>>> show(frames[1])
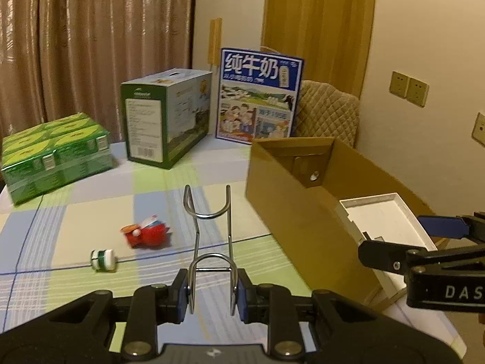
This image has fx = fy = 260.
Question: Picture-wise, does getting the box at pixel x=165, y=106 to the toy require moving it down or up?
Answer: Down.

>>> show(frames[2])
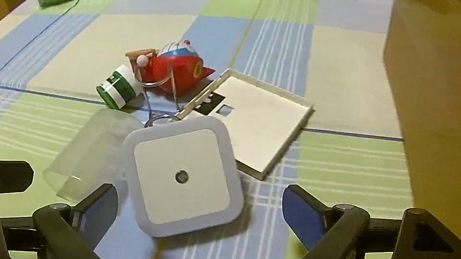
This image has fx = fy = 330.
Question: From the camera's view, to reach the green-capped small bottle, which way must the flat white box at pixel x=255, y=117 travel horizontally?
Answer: Left.

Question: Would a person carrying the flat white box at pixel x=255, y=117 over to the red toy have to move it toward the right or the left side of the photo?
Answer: Left.

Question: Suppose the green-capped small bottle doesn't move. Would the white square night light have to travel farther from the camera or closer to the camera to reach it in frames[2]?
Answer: Farther.

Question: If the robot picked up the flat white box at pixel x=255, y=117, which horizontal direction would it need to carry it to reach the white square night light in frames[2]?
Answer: Left.

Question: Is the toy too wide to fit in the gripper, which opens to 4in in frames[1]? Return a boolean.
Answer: False

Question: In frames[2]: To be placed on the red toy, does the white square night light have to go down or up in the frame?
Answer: Up.

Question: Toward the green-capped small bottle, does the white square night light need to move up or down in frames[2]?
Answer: Up.

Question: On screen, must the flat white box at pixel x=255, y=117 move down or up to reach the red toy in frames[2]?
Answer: Up.

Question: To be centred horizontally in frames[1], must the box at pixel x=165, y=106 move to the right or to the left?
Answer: Right.

